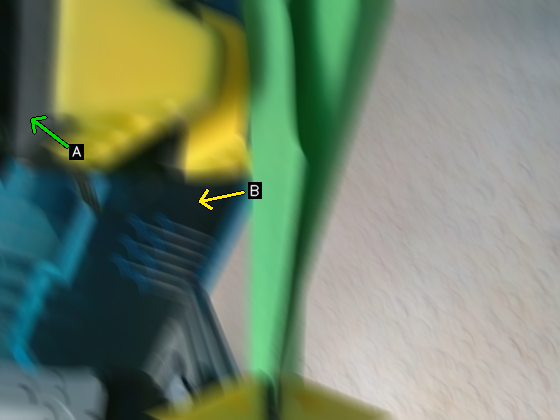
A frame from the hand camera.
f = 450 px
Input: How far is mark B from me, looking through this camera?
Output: 74.3cm
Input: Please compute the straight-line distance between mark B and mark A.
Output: 63.8cm
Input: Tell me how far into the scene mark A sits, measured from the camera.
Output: 11.0cm
